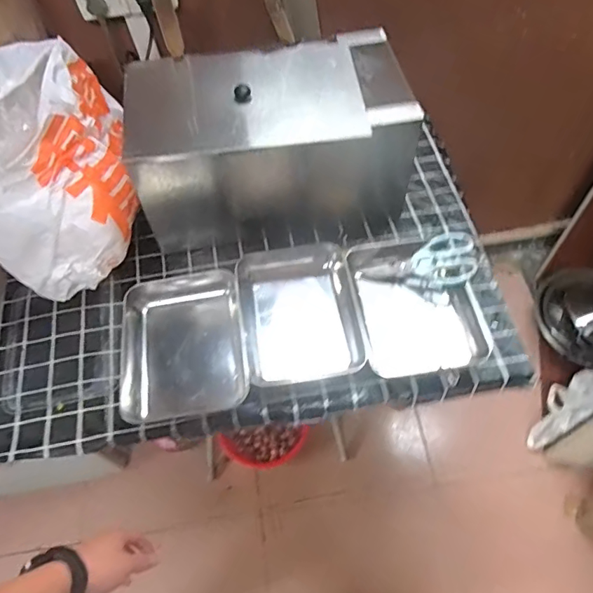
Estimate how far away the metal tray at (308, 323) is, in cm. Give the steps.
Endpoints: (292, 247), (312, 381)
Physical span ≈ 23.7 cm
Apparent span = √((312 − 292)² + (381 − 247)²) = 135 px
Focal length ≈ 490 px
Distance = focal length × physical span / apparent span = 490 × 23.7 / 135 = 86.0 cm
